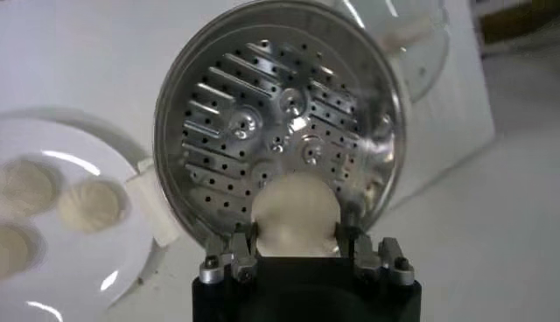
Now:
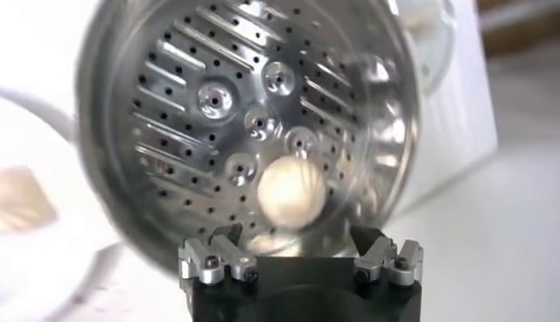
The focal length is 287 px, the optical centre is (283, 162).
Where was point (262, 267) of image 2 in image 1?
on the gripper
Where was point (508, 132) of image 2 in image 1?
[504, 121]
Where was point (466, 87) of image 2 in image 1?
[465, 81]
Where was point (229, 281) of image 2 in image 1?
on the gripper
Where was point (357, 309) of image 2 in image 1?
on the gripper
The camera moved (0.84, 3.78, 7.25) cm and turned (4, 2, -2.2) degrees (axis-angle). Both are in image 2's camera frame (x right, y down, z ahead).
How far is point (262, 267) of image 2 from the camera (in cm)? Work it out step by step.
Same point in image 1: it moves with the camera, so can't triangulate
Depth by eye ≈ 15.6 cm
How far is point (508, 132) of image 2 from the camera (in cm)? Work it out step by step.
Same point in image 1: (504, 121)
Lens distortion: small
Without the rotation = (504, 121) rotated by (-4, -2, 2.2) degrees = (488, 150)
Disparity in x = 488 - 508 = -20 px
Pixels from centre = 488 - 283 = 205 px
Depth = (focal length * move right - pixels from centre * move ahead) / disparity = (287 * 0.84 - 205 * 7.25) / (-20) = (241.08 - 1486.25) / (-20) = -1245.17 / (-20) = 62.3 cm
